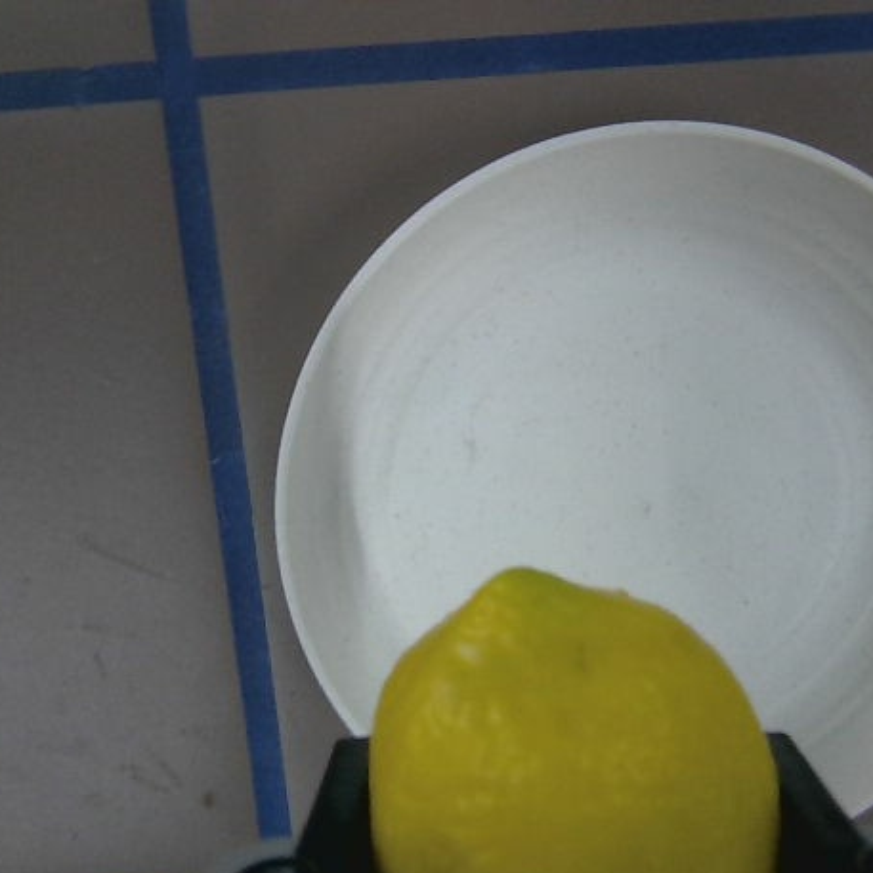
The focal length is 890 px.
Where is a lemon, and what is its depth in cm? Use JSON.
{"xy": [574, 763], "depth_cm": 12.0}
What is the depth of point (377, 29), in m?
0.233
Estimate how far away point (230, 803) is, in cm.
27.0
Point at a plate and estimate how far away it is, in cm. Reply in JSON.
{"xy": [667, 361], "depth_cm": 24.5}
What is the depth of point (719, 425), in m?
0.248
